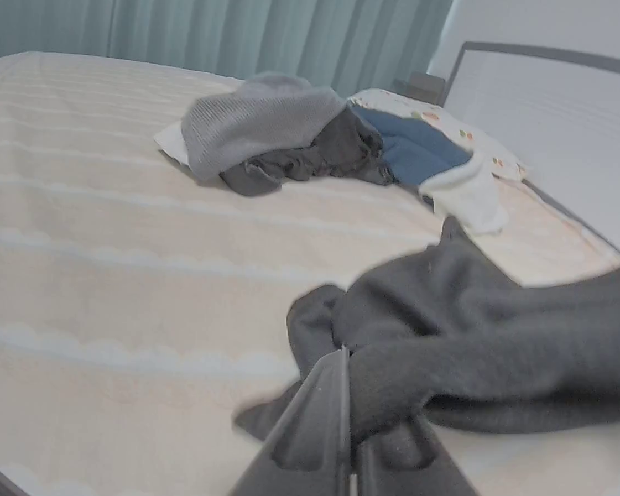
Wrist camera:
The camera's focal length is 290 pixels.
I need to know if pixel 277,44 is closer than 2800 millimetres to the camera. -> Yes.
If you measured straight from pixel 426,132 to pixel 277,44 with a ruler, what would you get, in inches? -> 48 inches.
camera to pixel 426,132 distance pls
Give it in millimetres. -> 381 millimetres.
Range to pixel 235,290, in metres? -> 0.20 metres.
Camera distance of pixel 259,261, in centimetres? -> 23 centimetres.
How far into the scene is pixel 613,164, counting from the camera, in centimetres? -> 43 centimetres.
